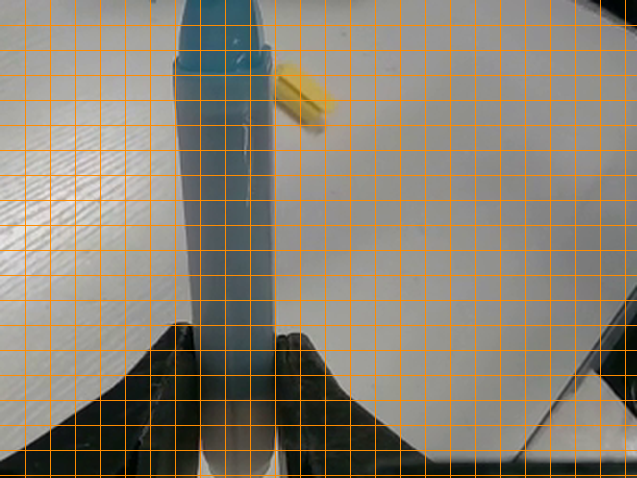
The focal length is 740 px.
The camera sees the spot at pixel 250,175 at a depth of 0.113 metres.
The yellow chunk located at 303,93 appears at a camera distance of 0.467 metres.
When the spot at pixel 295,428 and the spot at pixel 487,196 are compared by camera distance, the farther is the spot at pixel 487,196.
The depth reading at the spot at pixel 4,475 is 0.073 metres.
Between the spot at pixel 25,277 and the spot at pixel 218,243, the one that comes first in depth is the spot at pixel 218,243.
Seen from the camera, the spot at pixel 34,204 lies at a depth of 0.368 metres.
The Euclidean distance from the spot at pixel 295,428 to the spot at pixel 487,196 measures 0.455 metres.
